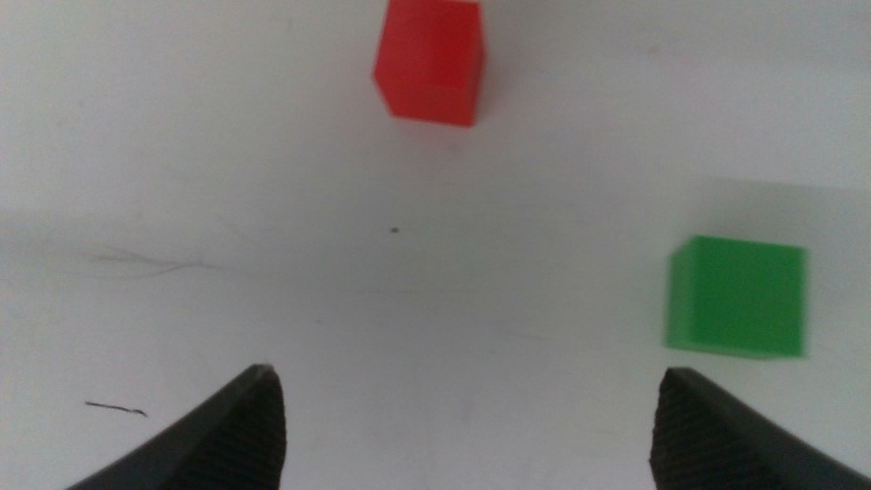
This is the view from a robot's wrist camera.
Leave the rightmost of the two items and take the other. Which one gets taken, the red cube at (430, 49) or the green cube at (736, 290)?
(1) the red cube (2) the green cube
(1) the red cube
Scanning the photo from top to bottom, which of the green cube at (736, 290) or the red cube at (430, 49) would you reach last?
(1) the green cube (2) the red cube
(1) the green cube
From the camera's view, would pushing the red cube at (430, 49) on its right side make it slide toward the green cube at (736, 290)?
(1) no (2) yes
(1) no
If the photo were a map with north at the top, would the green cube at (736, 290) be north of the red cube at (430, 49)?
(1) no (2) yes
(1) no
